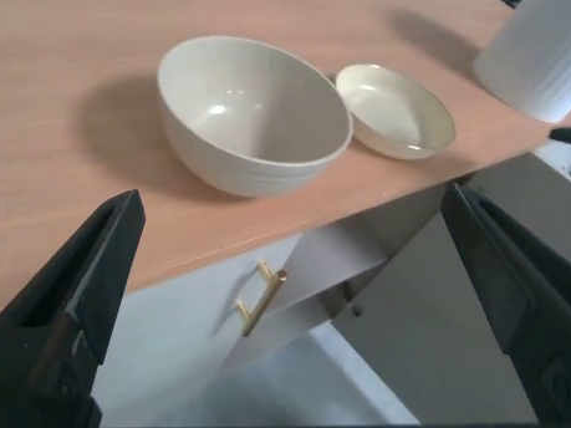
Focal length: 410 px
I'd like the distance from the camera to the dish at pixel x=397, y=107.
(A) 18.7 in (B) 11.0 in
(A)
Estimate the distance from the camera to the bowl at pixel x=254, y=116.
(A) 13.4 in (B) 29.1 in
(A)
Distance from camera to the spot at x=32, y=237: does it exceed 7 in?
(A) Yes (B) No
(A)
Depth estimate for the spot at x=246, y=46, please.
(A) 12.6 in (B) 3.0 in (C) 6.2 in
(A)
